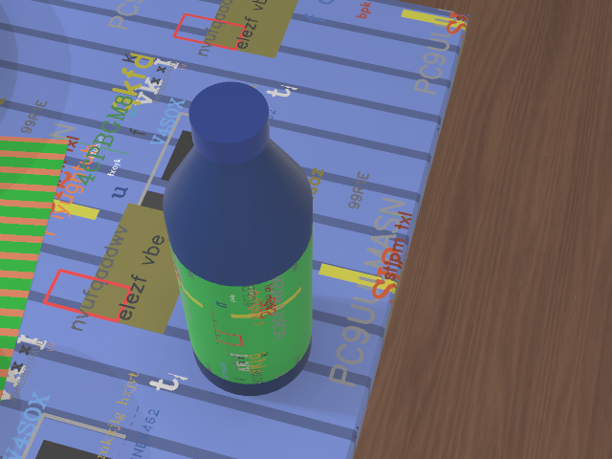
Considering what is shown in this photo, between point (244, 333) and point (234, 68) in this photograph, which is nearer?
point (244, 333)

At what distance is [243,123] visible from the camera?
0.370 m

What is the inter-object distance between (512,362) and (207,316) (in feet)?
3.582

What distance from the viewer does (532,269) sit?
156.1 centimetres

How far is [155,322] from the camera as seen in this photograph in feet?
1.758

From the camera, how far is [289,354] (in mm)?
489

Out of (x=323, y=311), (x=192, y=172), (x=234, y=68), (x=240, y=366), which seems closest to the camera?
(x=192, y=172)

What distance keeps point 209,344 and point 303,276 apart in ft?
0.210

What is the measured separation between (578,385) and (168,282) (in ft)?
3.404

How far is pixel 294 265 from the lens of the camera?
425mm

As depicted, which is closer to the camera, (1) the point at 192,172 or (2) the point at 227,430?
(1) the point at 192,172

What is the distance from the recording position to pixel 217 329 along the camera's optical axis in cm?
45.6

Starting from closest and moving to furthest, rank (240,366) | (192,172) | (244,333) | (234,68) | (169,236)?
(192,172) → (169,236) → (244,333) → (240,366) → (234,68)

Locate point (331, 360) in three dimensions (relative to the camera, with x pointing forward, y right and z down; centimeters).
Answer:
(52.3, 1.3, 6.9)

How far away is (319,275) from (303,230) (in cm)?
14.1

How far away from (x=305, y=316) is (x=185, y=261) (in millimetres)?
83

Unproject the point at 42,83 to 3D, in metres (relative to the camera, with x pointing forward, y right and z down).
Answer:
(0.630, -0.167, -0.092)

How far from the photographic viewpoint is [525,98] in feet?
5.753

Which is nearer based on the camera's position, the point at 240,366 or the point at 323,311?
the point at 240,366

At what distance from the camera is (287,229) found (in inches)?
15.94

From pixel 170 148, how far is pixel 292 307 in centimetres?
18.7

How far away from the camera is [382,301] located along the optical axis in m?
0.543

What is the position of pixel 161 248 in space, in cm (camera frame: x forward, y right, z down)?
(56.2, -8.2, 1.1)
